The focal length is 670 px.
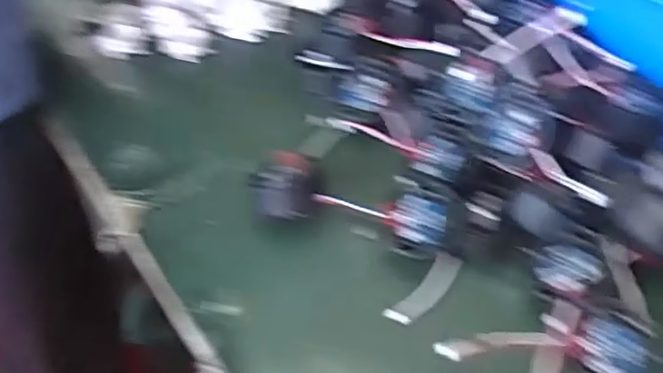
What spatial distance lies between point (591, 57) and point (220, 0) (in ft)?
1.18

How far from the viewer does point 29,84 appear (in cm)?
61.9

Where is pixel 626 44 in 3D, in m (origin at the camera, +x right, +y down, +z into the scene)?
(0.243, -0.117, 0.549)

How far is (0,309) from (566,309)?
0.55m

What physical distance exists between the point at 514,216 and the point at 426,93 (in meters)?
0.13

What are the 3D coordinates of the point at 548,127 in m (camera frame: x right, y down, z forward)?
(0.145, -0.039, 0.445)

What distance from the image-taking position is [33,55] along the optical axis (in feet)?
2.01

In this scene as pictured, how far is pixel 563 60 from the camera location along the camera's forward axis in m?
0.51

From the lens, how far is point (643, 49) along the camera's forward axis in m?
0.54

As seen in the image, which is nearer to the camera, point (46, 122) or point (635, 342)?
point (635, 342)

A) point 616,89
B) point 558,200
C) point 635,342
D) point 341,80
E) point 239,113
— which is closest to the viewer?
point 635,342

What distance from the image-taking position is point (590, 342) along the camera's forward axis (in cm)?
38.1

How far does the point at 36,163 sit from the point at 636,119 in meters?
0.49

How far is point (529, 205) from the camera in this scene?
444mm

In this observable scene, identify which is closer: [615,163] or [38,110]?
[615,163]

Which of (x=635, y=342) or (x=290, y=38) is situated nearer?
(x=635, y=342)

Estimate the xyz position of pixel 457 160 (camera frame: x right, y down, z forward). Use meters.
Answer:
(0.090, -0.019, 0.476)

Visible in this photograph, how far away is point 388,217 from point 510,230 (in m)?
0.08

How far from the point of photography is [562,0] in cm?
56.6

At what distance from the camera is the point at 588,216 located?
0.43 meters

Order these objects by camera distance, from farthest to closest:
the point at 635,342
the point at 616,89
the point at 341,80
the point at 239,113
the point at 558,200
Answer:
the point at 239,113, the point at 341,80, the point at 616,89, the point at 558,200, the point at 635,342

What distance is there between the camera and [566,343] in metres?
0.39

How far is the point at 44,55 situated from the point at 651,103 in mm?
527
